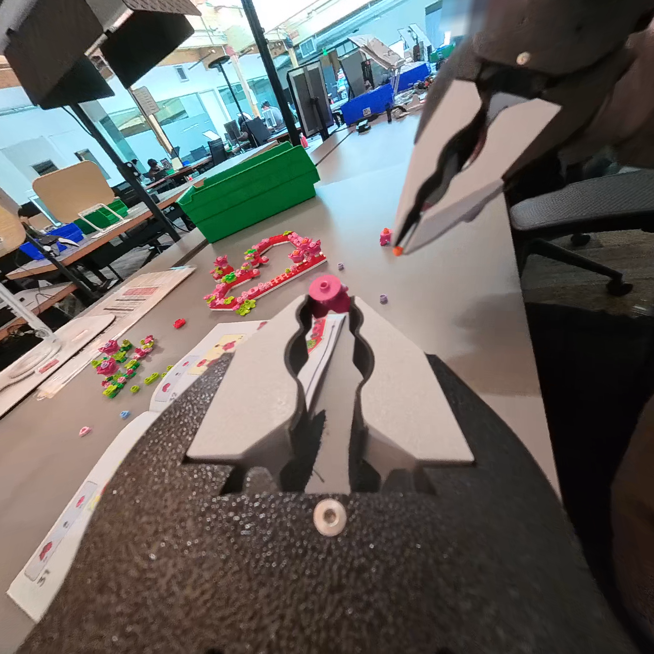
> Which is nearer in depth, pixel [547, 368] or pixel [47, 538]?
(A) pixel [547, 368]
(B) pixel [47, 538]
(B)
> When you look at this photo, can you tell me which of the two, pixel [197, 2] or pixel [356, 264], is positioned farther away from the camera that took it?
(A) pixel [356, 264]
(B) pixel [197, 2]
(B)
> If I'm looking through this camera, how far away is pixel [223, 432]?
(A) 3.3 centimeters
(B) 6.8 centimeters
(B)
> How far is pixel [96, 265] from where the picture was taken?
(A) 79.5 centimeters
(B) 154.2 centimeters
(B)
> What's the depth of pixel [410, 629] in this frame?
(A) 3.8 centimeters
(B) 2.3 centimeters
(A)
